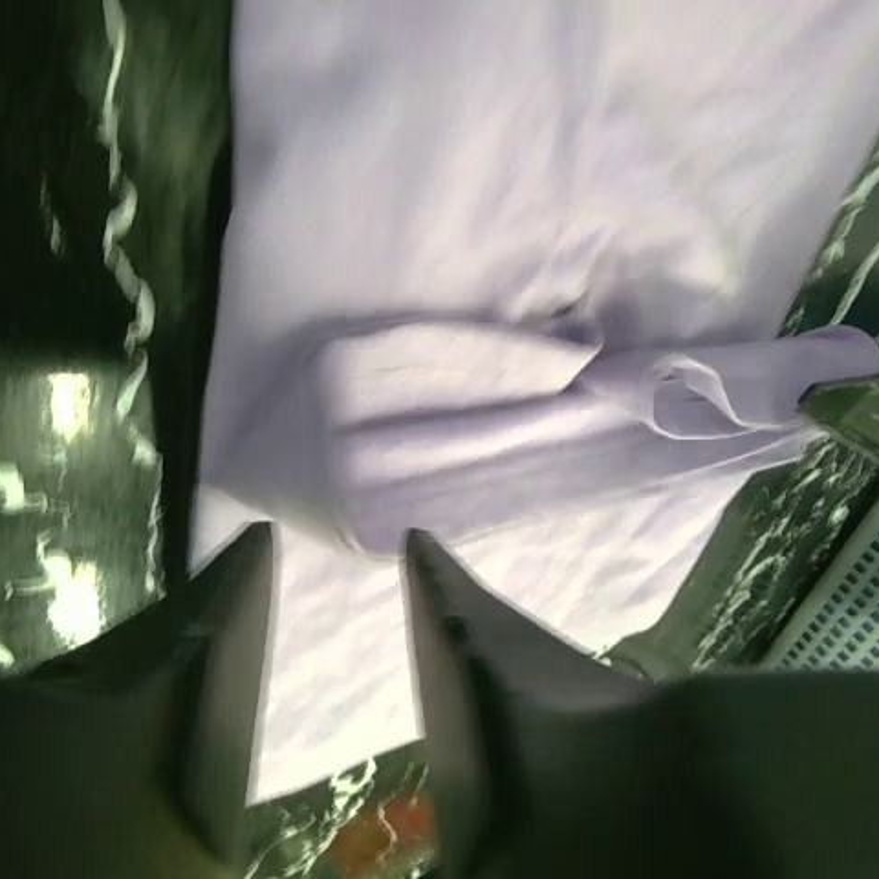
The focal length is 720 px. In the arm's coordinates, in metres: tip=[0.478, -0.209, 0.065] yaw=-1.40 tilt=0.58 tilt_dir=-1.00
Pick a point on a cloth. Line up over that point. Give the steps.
Cloth: pixel (526, 227)
Where the gripper would land: (253, 434)
Error right in the picture ≈ 0.081 m
Error up in the picture ≈ 0.039 m
Picture right, in the arm's axes = (cos(yaw), sin(yaw)) = (cos(-1.40), sin(-1.40)) = (0.170, -0.985)
Picture up, in the arm's axes = (-sin(yaw), cos(yaw)) = (0.985, 0.170)
Move = error right · picture right + error up · picture up = 0.081 · (0.170, -0.985) + 0.039 · (0.985, 0.170) = (0.052, -0.073) m
New position = tip + move = (0.478, -0.209) + (0.052, -0.073) = (0.530, -0.282) m
Length of the move = √(0.052² + (-0.073)²) = 0.090 m
Lined up before the move (within 0.02 m)? 0.090 ≥ 0.02, so no
